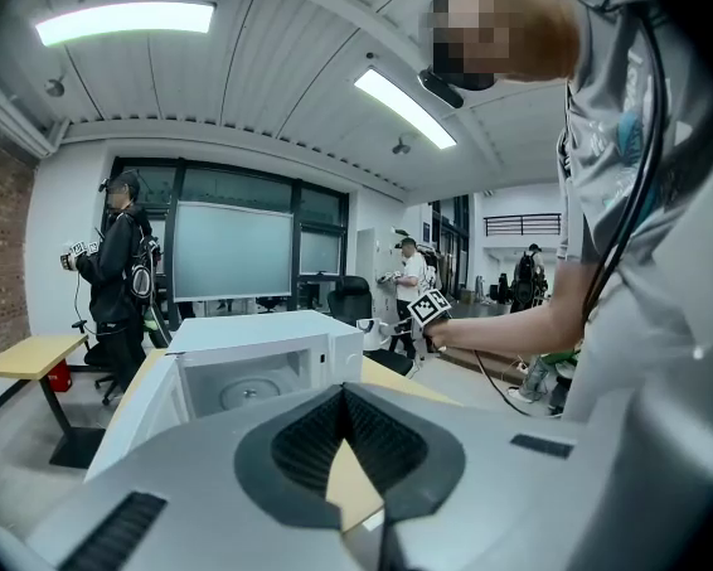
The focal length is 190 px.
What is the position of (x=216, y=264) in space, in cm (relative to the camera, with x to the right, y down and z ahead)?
(-191.2, -31.0, 222.2)

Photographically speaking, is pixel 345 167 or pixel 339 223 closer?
pixel 345 167

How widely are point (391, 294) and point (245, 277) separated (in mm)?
2324

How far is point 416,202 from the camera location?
373.7 cm

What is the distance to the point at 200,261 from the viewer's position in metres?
2.089

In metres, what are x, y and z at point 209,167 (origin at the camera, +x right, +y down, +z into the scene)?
(-2.011, -1.680, 1.994)

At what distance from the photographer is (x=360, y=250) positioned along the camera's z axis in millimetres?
3112

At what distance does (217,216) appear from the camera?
2169 millimetres

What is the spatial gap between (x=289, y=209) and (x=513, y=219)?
23.733 feet

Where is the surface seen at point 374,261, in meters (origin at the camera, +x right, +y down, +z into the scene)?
(0.281, -0.367, 2.894)

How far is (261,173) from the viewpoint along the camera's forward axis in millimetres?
2458

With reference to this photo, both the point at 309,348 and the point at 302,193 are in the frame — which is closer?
the point at 309,348

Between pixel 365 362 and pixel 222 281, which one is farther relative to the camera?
pixel 222 281

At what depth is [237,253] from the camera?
7.867 ft

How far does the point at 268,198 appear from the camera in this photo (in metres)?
2.669

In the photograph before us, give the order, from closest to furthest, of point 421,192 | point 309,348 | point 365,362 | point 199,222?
point 309,348 < point 365,362 < point 199,222 < point 421,192

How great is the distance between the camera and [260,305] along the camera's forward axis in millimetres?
2718

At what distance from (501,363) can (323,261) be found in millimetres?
3201

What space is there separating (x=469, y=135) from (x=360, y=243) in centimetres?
221.1

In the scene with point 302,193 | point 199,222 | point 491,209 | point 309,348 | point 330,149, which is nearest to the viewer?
point 309,348

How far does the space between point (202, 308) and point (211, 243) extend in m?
0.909

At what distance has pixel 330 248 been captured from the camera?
335.6 cm

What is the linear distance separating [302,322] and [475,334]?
1.548 feet
